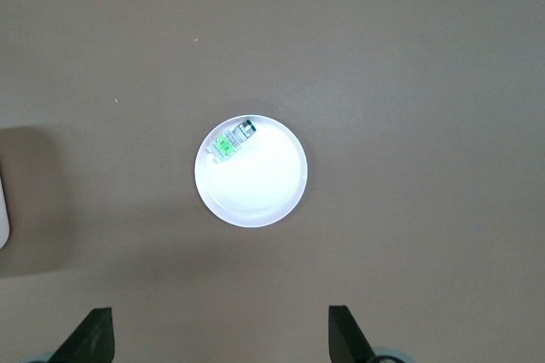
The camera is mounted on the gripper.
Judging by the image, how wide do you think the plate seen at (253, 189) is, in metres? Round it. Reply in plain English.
The true width of the plate seen at (253, 189) is 0.19 metres.

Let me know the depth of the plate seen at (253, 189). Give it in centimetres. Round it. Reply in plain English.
The distance between the lens and the plate seen at (253, 189) is 62 centimetres.

